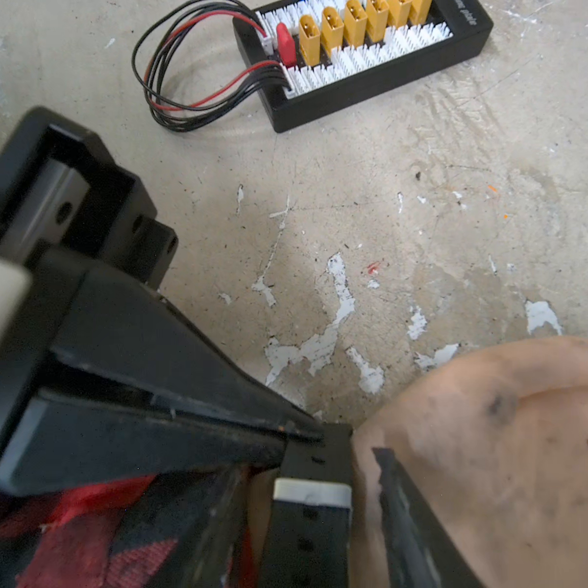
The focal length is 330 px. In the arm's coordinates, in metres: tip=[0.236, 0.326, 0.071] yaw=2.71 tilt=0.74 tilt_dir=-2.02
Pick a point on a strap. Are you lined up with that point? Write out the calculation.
Strap: at (313, 524)
Where the gripper would land if lowered straight down: (312, 481)
Gap right in the picture ≈ 0.000 m
Gap up in the picture ≈ -0.008 m
Picture right, in the arm's axes = (cos(yaw), sin(yaw)) = (cos(2.71), sin(2.71)) = (-0.908, 0.418)
Picture up, in the arm's axes = (-sin(yaw), cos(yaw)) = (-0.418, -0.908)
Move = gap right · picture right + gap up · picture up = 0.000 · (-0.908, 0.418) + (-0.008) · (-0.418, -0.908) = (0.003, 0.007) m
Goal = tip + move = (0.236, 0.326) + (0.003, 0.007) = (0.239, 0.333) m
Distance to move = √(0.003² + 0.007²) = 0.008 m
Lined up (within 0.02 m)? 0.008 < 0.02, so yes
